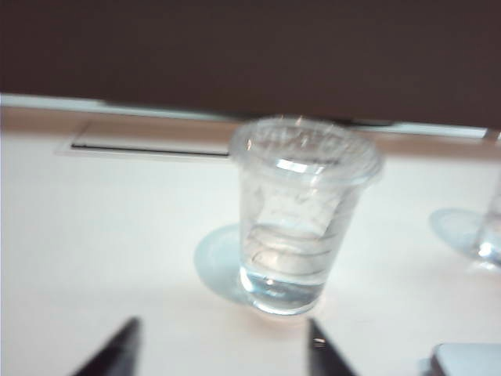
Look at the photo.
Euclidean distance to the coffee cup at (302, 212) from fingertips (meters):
0.12
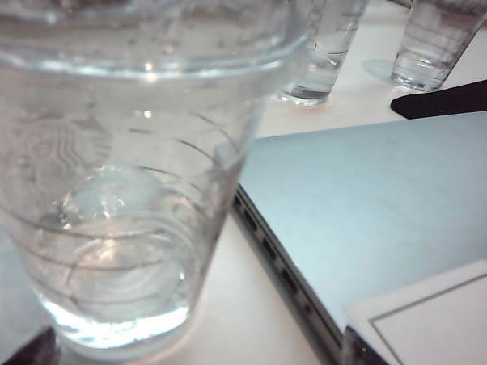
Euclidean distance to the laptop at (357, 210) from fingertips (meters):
0.14
